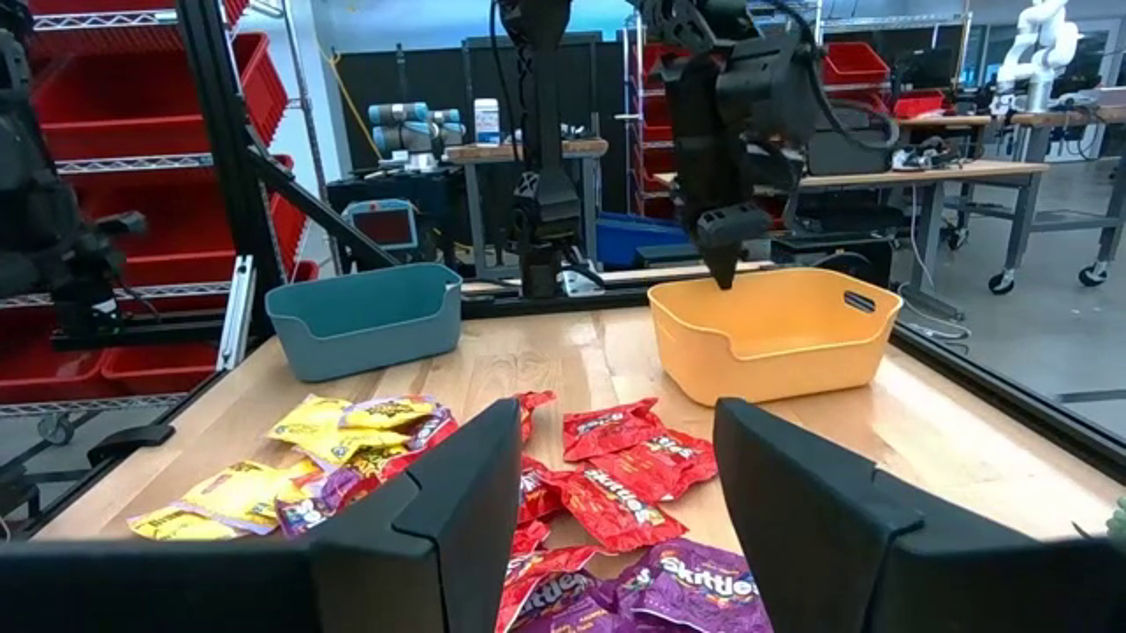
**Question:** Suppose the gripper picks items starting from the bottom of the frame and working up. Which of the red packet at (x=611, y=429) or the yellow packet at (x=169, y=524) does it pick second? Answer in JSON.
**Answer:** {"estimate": "the red packet"}

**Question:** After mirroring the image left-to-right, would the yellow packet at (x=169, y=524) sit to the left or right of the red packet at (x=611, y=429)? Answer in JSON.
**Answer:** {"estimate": "right"}

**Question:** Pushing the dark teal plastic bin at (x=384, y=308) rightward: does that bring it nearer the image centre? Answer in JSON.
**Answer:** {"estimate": "yes"}

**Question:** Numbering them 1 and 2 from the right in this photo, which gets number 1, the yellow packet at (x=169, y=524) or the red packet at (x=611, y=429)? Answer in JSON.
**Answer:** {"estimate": "the red packet"}

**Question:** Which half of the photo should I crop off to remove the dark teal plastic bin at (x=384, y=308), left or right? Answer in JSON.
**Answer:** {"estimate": "left"}

